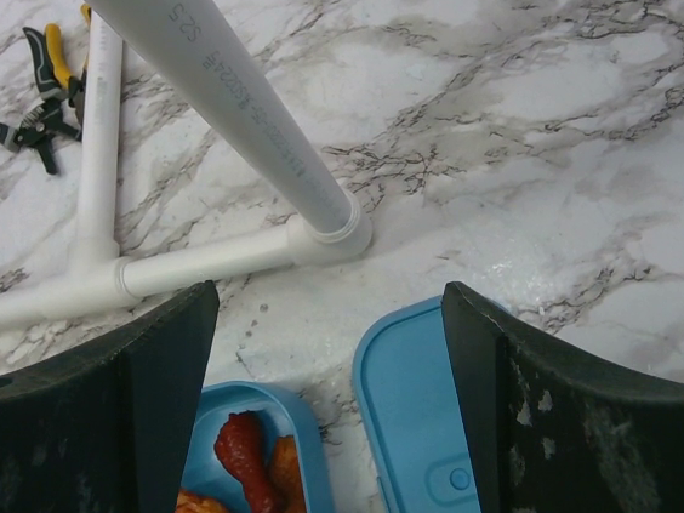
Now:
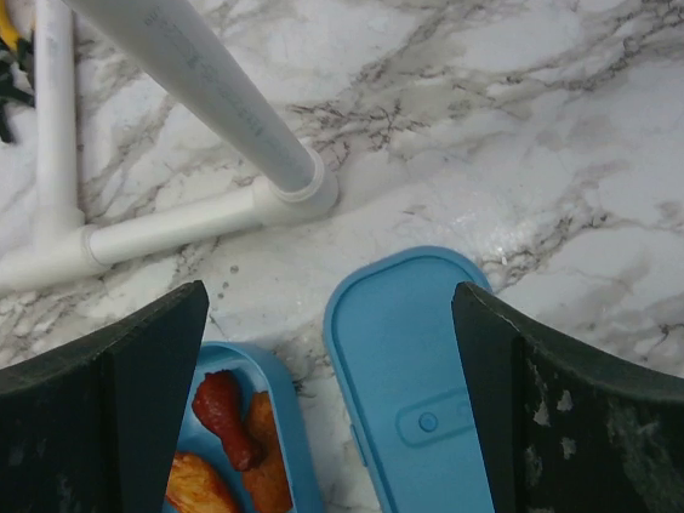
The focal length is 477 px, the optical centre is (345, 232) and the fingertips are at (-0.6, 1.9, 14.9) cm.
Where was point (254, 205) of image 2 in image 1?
[287, 244]
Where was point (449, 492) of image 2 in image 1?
out of view
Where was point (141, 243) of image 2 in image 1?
[173, 276]
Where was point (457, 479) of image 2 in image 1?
out of view
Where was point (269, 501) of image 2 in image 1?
out of view
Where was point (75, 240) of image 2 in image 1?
[109, 271]
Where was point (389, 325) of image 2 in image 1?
[420, 373]
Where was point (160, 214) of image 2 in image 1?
[193, 248]
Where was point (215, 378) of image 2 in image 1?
[239, 420]
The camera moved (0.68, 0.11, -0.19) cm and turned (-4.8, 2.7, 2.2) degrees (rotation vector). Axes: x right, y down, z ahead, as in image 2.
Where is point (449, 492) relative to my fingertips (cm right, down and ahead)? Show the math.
Match in image 1: out of view, so can't triangulate
Estimated depth ≈ 25.1 cm
Right of the camera ≈ 5.5 cm
Down from the camera ≈ 13.9 cm
From the fingertips = (right, down, depth) - fingertips = (5.5, 13.9, 25.1) - (-0.6, 1.9, 14.9) = (6.1, 12.0, 10.2) cm
Would the fingertips close on that exact spot? no
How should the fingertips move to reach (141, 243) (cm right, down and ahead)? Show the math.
Match in image 1: (173, 276)
Lens distortion: small
Corrected for the turn = (173, 276) rotated by (4.8, -2.7, -2.2) degrees = (149, 243)
Shift in x = 149 - 141 = 8 px, too small to triangulate
Estimated depth ≈ 30.7 cm
Right of the camera ≈ -13.3 cm
Down from the camera ≈ 0.7 cm
From the fingertips = (right, down, depth) - fingertips = (-13.3, 0.7, 30.7) - (-0.6, 1.9, 14.9) = (-12.7, -1.2, 15.8) cm
Would the fingertips close on that exact spot? no
